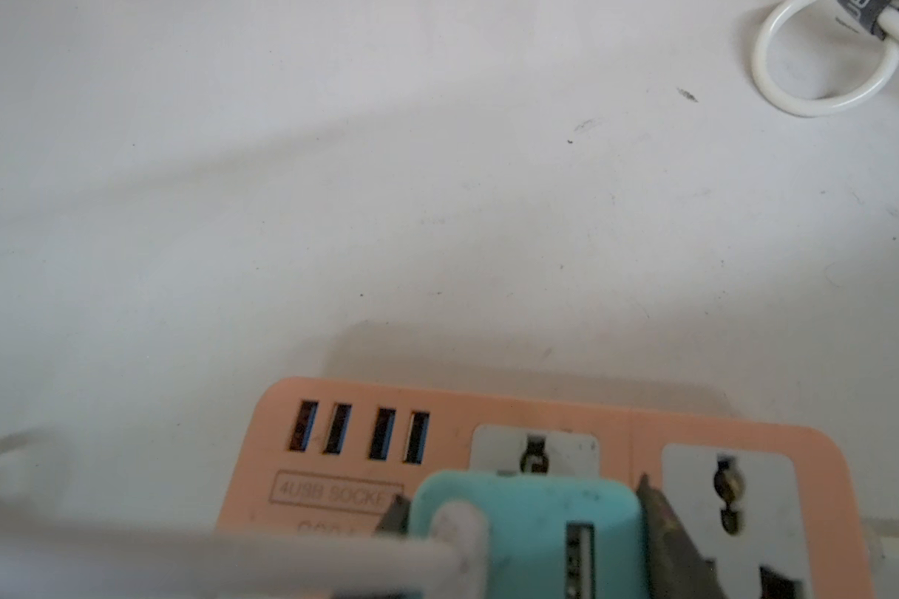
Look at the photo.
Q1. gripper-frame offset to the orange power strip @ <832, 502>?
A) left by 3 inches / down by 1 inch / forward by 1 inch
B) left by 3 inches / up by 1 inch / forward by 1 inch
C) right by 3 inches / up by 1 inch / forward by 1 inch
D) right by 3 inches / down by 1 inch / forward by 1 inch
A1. D

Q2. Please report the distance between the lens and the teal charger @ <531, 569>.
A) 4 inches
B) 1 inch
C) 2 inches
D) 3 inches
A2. D

